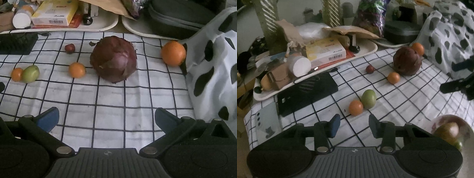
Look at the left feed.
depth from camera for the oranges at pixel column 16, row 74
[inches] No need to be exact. Approx. 10 in
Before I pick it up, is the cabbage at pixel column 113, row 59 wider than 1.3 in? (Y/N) Y
